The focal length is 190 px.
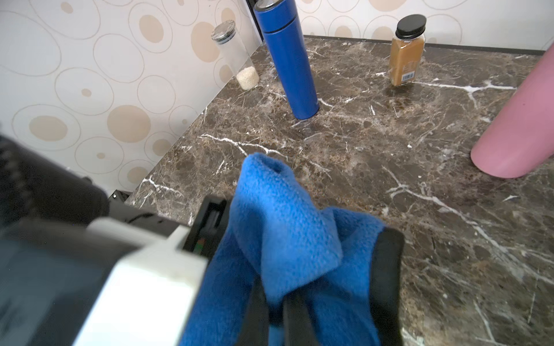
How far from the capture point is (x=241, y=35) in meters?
0.705

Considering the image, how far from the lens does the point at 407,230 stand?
0.288 meters

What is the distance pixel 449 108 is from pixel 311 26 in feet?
1.538

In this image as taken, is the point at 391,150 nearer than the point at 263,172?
No

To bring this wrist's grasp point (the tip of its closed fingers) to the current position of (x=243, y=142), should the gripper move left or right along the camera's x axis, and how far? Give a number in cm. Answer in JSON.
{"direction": "left", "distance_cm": 8.4}

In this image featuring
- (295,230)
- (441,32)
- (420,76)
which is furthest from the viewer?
(441,32)

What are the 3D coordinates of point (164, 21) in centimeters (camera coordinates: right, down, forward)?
(-30.8, -38.5, 53.0)

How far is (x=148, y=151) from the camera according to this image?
2.064 ft

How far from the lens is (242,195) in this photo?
87mm

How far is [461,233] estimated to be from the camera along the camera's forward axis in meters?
0.264

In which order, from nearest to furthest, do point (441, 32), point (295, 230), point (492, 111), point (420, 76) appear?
1. point (295, 230)
2. point (492, 111)
3. point (420, 76)
4. point (441, 32)

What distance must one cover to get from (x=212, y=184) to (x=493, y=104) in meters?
0.555

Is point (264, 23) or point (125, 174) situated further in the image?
point (125, 174)

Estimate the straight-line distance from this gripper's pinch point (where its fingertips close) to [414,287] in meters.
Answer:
0.260

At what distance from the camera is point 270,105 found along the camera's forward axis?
525 millimetres

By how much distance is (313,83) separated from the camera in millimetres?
407

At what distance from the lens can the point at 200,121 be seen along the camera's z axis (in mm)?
610

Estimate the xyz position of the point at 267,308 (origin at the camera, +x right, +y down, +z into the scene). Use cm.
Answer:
(-0.3, 4.6, 7.0)

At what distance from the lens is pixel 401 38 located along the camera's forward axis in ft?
1.101

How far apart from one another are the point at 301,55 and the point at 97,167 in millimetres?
614

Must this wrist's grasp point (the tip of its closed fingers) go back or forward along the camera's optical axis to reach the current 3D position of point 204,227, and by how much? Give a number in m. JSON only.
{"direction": "forward", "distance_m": 0.028}

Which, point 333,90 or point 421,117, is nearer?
point 421,117

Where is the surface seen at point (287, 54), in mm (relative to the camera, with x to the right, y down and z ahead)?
(19, -189, 333)

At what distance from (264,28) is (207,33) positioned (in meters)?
0.424

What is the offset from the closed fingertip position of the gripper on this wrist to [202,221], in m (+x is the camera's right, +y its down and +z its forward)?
(-0.047, -0.022, 0.027)

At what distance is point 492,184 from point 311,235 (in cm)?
36.2

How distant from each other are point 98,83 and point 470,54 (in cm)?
83.3
